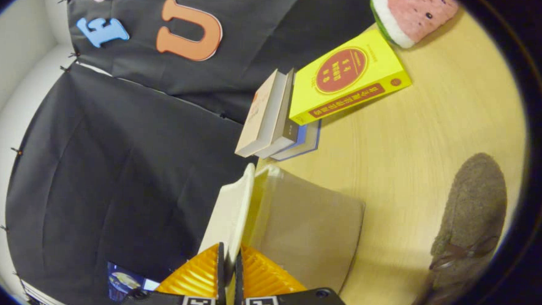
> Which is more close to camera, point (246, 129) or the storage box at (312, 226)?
The storage box at (312, 226)
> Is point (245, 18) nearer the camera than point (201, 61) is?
Yes
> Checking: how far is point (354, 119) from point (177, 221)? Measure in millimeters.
1017 millimetres
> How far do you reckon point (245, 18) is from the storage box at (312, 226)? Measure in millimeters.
730 millimetres
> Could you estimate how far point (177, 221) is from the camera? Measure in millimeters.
938 millimetres
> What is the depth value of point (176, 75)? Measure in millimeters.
848 millimetres
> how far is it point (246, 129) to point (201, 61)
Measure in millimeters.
474 millimetres
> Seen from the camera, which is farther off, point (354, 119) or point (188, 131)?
Point (188, 131)
